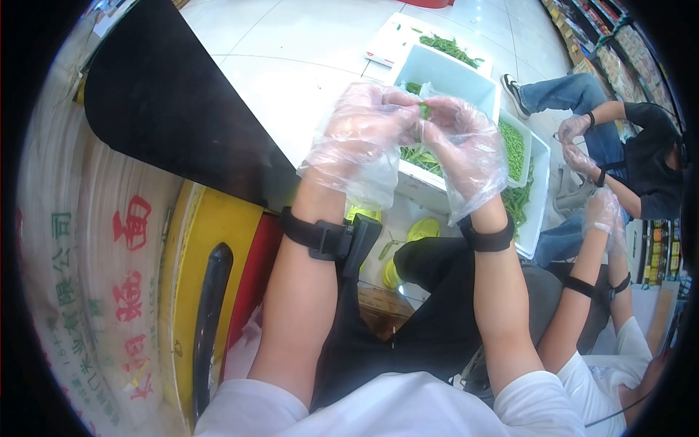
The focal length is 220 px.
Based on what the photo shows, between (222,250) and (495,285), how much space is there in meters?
0.289

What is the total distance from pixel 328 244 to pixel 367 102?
13.6 cm

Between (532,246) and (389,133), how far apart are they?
791 mm

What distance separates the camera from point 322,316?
222mm

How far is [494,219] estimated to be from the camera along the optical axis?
20.8 cm

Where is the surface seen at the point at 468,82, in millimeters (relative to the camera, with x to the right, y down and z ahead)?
(390, -478, 601)

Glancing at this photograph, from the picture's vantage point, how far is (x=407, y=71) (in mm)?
718

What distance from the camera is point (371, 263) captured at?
773mm

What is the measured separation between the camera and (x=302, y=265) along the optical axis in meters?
0.203

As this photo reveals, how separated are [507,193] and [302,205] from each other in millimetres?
827

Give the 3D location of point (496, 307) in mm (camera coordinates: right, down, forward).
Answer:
(179, 112, 229)

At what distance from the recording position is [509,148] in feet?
2.198

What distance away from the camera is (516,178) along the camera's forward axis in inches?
26.42

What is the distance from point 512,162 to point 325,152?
2.641 ft

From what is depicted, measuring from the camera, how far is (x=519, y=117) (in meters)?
0.818

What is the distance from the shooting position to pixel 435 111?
8.47 inches

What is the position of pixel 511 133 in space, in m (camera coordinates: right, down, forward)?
(0.623, -0.348, 0.690)
